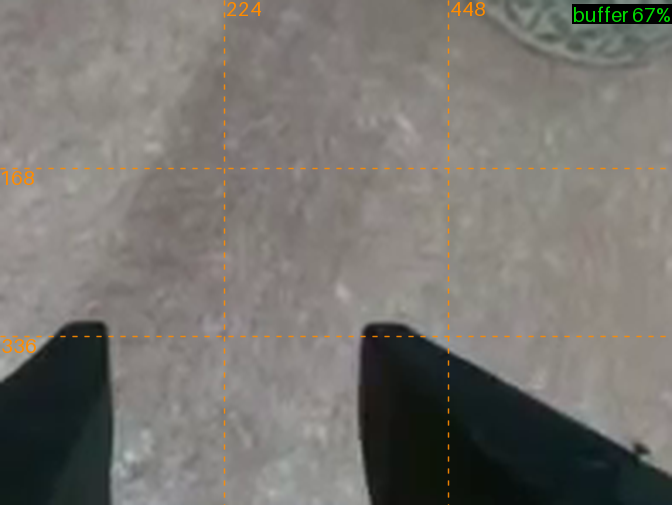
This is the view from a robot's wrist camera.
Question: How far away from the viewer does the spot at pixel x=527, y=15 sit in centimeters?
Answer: about 25.4 cm

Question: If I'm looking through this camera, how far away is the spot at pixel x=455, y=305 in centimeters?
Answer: about 23.1 cm

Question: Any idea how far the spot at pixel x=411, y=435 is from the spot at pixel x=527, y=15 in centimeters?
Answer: about 17.8 cm

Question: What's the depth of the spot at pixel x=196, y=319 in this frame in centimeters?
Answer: about 21.7 cm

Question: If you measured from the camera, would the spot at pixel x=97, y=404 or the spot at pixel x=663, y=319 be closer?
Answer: the spot at pixel x=97, y=404

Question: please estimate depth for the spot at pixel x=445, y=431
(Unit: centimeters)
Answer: about 8.6 cm

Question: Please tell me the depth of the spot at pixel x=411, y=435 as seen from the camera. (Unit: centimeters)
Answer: about 9.3 cm

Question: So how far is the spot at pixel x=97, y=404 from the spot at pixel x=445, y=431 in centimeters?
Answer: about 2.6 cm

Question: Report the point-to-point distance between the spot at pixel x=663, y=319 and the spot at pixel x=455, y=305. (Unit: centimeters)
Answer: about 4.3 cm

